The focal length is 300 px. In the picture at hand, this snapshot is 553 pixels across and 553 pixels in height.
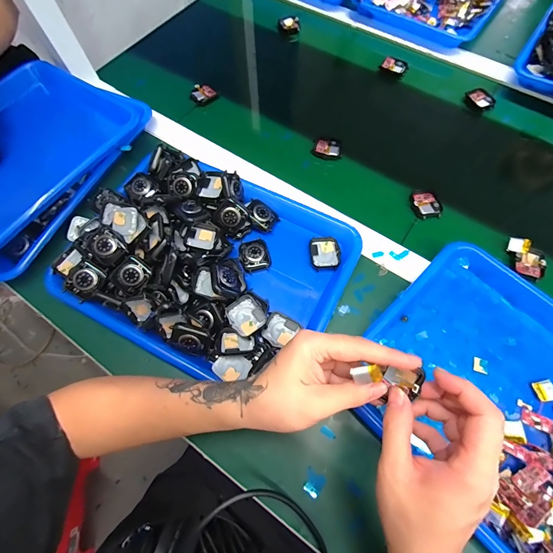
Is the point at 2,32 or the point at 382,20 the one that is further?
the point at 382,20

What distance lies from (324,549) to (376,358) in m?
0.207

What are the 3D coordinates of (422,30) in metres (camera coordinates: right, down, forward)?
(0.276, -0.466, 0.577)

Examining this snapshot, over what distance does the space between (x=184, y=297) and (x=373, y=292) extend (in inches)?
9.28

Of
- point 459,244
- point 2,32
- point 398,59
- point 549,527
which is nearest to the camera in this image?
point 549,527

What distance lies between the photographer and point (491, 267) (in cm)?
37.6

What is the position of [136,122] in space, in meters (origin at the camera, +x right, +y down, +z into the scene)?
(-0.203, -0.224, 0.442)

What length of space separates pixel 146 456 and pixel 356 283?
94.7 centimetres

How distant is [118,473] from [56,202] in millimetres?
895

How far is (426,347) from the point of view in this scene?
0.353 m

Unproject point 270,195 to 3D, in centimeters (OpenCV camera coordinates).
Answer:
(-0.8, -11.1, 41.8)

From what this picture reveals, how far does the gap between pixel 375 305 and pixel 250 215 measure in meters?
0.197

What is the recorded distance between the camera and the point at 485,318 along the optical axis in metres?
0.372

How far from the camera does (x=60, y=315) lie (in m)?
0.447

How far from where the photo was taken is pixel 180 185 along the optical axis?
40.4cm

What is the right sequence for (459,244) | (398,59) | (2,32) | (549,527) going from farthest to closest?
(398,59), (2,32), (459,244), (549,527)

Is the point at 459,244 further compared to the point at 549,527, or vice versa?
the point at 459,244

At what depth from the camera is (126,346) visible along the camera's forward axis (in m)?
0.518

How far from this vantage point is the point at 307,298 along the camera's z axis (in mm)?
379

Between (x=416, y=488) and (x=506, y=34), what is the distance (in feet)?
2.583

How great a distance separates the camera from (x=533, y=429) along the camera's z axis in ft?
1.027

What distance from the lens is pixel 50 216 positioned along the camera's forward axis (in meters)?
0.404

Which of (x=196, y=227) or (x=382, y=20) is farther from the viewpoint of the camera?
(x=382, y=20)
